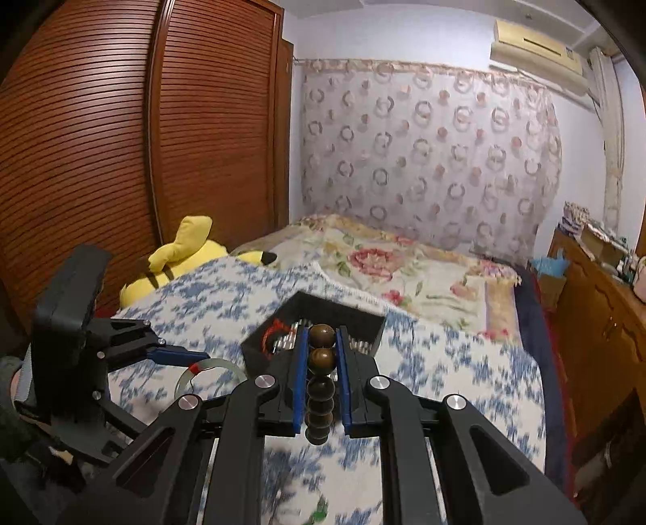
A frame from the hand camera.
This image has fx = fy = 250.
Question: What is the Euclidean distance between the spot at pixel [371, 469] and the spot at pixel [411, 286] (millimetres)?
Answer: 886

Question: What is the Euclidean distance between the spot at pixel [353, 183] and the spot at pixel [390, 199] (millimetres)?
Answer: 351

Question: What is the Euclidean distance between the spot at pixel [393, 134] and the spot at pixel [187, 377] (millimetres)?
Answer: 2101

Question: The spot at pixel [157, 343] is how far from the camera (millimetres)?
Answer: 177

